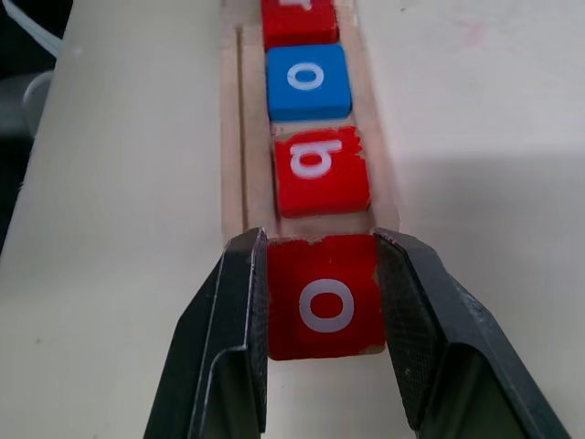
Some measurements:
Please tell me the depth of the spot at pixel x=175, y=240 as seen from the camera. 12.9 cm.
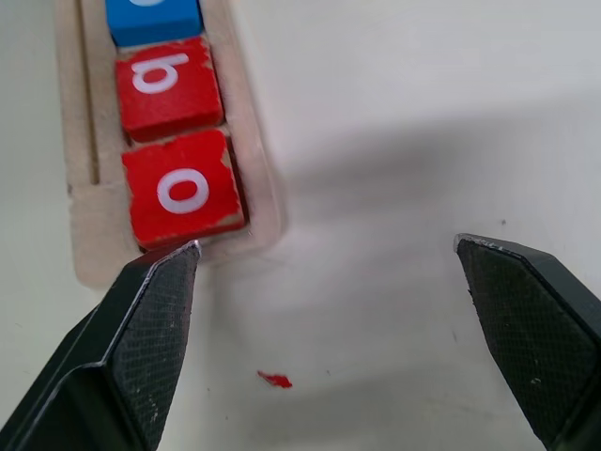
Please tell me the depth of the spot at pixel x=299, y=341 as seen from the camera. 10.5 cm.
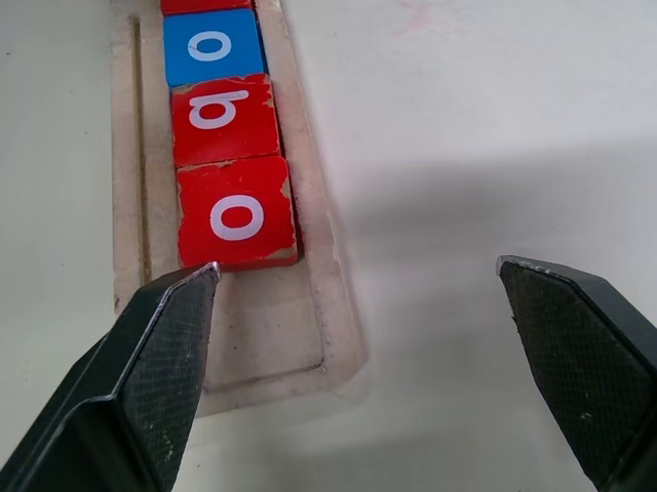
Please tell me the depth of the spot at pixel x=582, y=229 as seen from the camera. 11.9 cm.
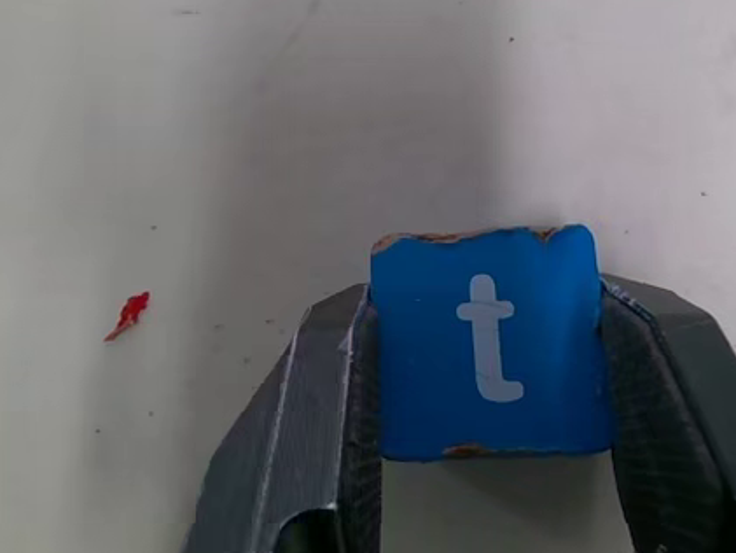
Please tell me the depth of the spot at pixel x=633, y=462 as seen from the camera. 7.7 cm.
